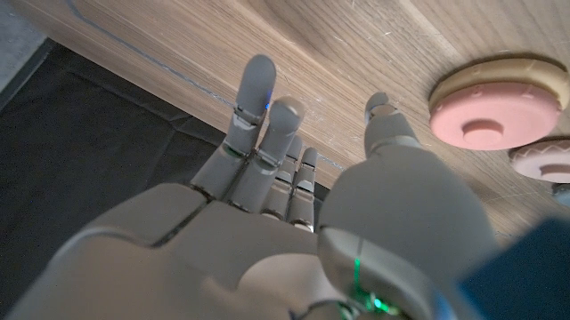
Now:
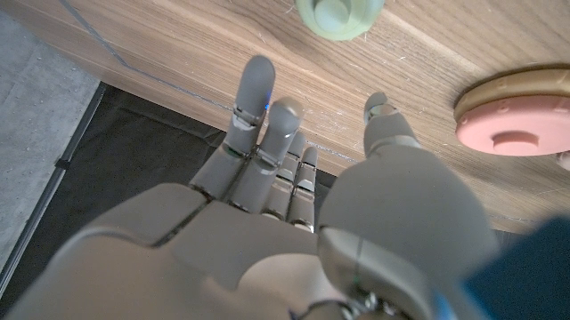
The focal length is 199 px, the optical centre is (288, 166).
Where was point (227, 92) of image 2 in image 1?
[200, 65]
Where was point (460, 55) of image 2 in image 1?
[442, 35]
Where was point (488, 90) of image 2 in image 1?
[463, 76]
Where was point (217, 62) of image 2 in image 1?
[191, 22]
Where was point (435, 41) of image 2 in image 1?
[421, 15]
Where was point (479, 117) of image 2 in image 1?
[454, 102]
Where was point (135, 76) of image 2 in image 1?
[92, 33]
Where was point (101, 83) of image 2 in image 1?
[48, 39]
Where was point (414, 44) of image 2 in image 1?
[400, 17]
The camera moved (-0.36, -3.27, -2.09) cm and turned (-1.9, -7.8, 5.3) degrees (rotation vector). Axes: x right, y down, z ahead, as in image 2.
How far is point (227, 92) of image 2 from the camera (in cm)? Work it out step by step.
Match in image 1: (200, 65)
Lens distortion: small, but non-square pixels can throw off triangulation
Estimated depth ≈ 38.6 cm
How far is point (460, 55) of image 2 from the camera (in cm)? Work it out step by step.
Match in image 1: (442, 35)
Lens distortion: small, but non-square pixels can throw off triangulation
Estimated depth ≈ 16.2 cm
